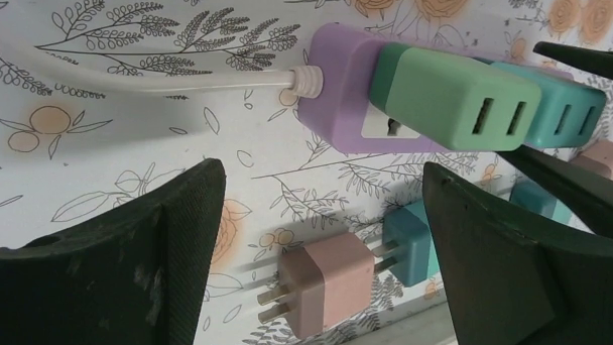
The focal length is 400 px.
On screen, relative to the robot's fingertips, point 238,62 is higher.
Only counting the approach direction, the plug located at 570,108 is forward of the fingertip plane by 2 cm.
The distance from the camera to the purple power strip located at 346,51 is 15 cm.
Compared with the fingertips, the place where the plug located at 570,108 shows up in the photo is higher.
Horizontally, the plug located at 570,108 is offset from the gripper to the right.
